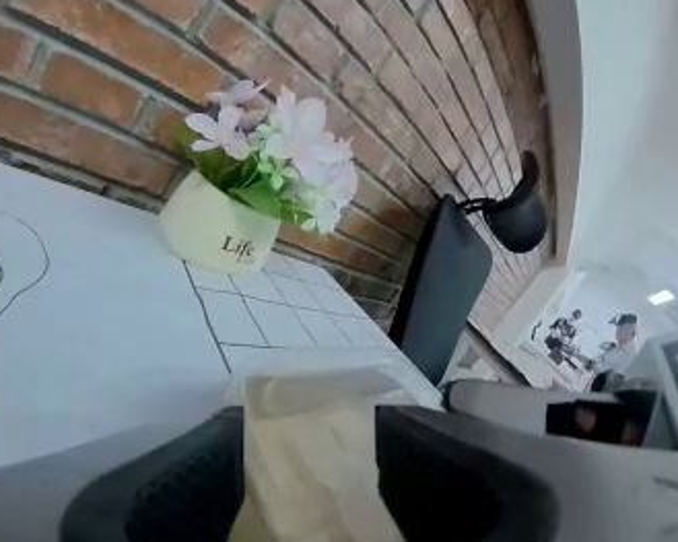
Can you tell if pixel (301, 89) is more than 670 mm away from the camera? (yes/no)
no
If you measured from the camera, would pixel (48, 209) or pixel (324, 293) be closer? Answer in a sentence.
Pixel (48, 209) is nearer the lens.
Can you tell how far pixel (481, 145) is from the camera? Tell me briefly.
709 mm.
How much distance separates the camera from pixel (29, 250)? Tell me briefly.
Roughly 157 mm from the viewpoint.
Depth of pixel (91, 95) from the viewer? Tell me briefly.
Estimated at 227 mm.
